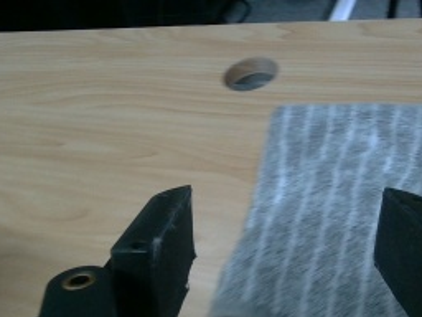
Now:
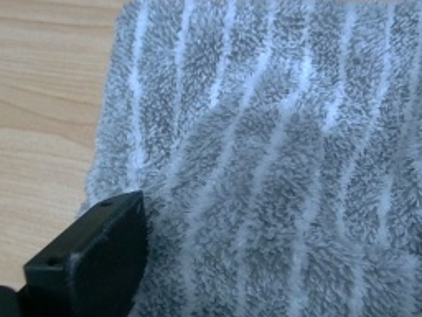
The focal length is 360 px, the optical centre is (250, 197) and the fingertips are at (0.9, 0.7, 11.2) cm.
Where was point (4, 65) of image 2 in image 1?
[194, 137]
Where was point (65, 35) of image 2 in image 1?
[226, 120]
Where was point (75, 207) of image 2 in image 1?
[243, 212]
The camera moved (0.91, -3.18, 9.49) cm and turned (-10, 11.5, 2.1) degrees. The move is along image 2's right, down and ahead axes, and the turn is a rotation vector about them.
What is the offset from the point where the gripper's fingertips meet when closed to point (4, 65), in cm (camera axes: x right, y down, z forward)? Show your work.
In image 1: (194, 137)
Lens distortion: small
With the camera's turn undone = (194, 137) rotated by (10, -11.5, -2.1) degrees = (108, 68)
Shift in x = 108 - 4 = 104 px
Pixels from centre = 108 - 250 = -142 px
Depth = (focal length * move right - pixels from centre * move ahead) / shift = (360 * 0.91 - (-142) * 9.49) / 104 = (327.6 - (-1347.58)) / 104 = 1675.18 / 104 = 16.1 cm
Right of the camera = (x - centre x) * depth / focal length = (4 - 250) * 16.1 / 360 = -11.0 cm
Down from the camera = (y - centre y) * depth / focal length = (65 - 197) * 16.1 / 360 = -5.9 cm
Offset = (right, down, depth) - fingertips = (-11.0, -5.9, 16.1) - (0.9, 0.7, 11.2) = (-11.9, -6.6, 4.9) cm
Is that point where the fingertips would close? no
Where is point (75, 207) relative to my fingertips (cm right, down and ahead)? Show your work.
In image 1: (243, 212)
Lens distortion: small
With the camera's turn undone = (243, 212) rotated by (10, -11.5, -2.1) degrees = (168, 150)
Shift in x = 168 - 75 = 93 px
Pixels from centre = 168 - 250 = -82 px
Depth = (focal length * move right - pixels from centre * move ahead) / shift = (360 * 0.91 - (-82) * 9.49) / 93 = (327.6 - (-778.18)) / 93 = 1105.78 / 93 = 11.9 cm
Right of the camera = (x - centre x) * depth / focal length = (75 - 250) * 11.9 / 360 = -5.8 cm
Down from the camera = (y - centre y) * depth / focal length = (207 - 197) * 11.9 / 360 = 0.3 cm
Offset = (right, down, depth) - fingertips = (-5.8, 0.3, 11.9) - (0.9, 0.7, 11.2) = (-6.7, -0.4, 0.7) cm
Is that point where the fingertips would close? no
